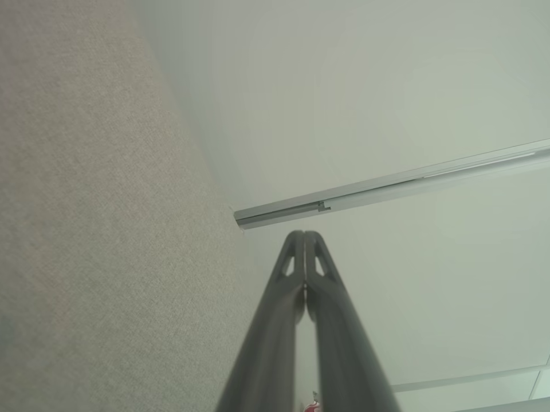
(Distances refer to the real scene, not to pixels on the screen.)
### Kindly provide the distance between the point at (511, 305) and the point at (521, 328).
Looks like 6.1 inches.

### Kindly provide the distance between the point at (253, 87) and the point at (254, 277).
Looks like 15.7 inches.

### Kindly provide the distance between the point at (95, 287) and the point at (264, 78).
Looks like 21.0 inches.

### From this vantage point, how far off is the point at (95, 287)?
It's 7.2 inches away.

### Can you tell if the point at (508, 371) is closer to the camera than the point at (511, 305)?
no

